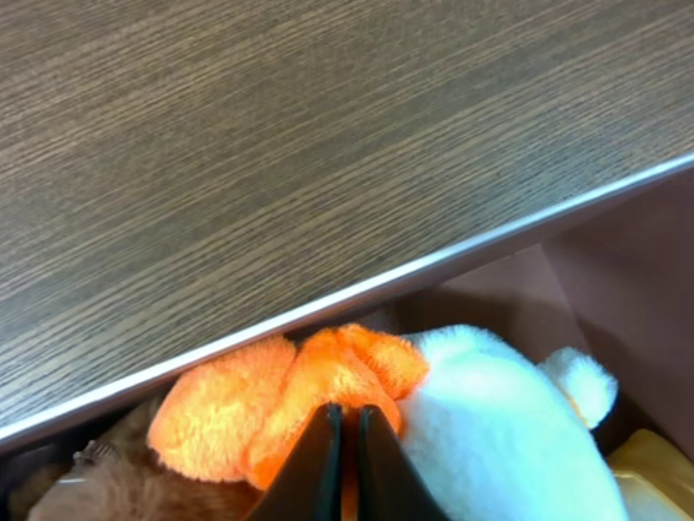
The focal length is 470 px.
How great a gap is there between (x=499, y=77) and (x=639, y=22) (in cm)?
7.7

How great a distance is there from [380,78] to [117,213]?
11.6 cm

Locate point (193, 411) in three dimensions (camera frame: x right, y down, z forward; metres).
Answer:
(-0.030, 0.030, 0.093)

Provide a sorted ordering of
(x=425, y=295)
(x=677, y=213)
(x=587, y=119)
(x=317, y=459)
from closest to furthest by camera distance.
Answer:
1. (x=317, y=459)
2. (x=677, y=213)
3. (x=425, y=295)
4. (x=587, y=119)

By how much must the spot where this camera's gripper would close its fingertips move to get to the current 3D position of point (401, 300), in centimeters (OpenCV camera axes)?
(1.9, -1.9, 7.7)

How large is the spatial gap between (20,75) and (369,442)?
194mm

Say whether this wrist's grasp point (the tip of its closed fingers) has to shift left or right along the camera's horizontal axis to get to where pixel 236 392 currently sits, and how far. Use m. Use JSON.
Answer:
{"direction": "left", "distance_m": 0.022}

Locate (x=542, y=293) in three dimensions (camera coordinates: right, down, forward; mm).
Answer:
(75, 12, 179)

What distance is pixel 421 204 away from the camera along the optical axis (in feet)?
0.600

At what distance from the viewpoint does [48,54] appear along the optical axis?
0.183m

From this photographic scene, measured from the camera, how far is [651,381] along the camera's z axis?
14.5 cm

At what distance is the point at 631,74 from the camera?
20.5 cm

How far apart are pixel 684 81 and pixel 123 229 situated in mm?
245

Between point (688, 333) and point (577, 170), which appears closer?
point (688, 333)

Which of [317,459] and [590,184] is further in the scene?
[590,184]

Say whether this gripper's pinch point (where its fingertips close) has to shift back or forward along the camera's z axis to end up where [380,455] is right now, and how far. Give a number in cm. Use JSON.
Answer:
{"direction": "back", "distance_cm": 2.5}

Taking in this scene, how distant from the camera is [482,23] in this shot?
0.203 metres

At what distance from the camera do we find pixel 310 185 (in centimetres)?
18.1

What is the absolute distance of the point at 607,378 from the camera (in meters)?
0.117

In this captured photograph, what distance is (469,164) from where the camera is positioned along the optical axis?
0.619 ft

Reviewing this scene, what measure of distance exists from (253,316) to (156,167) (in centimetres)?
6.8

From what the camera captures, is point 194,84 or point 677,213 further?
point 194,84

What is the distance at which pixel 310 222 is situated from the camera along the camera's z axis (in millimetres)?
178

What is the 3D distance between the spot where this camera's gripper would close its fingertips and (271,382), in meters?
0.018

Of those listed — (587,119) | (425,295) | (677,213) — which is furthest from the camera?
(587,119)

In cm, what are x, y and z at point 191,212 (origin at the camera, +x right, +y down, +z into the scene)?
(-5.8, -1.8, 17.5)
